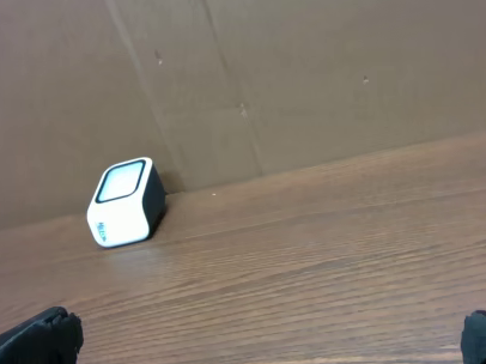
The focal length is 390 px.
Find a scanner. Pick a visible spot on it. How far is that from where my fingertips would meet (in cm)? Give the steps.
Where the fingertips would meet: pixel (277, 329), depth ≈ 9.5 cm
Scanner: pixel (126, 202), depth ≈ 55.1 cm
Ahead = object depth − fingertip depth = 55.1 − 9.5 = 45.6 cm
Right of the fingertips ≈ -21.5 cm
Down from the fingertips ≈ -1.1 cm
Total distance = √(ahead² + right² + down²) = √(45.6² + (-21.5)² + (-1.1)²) = 50.4 cm
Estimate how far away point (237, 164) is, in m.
0.66
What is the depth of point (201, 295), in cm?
41.5
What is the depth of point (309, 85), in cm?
57.8
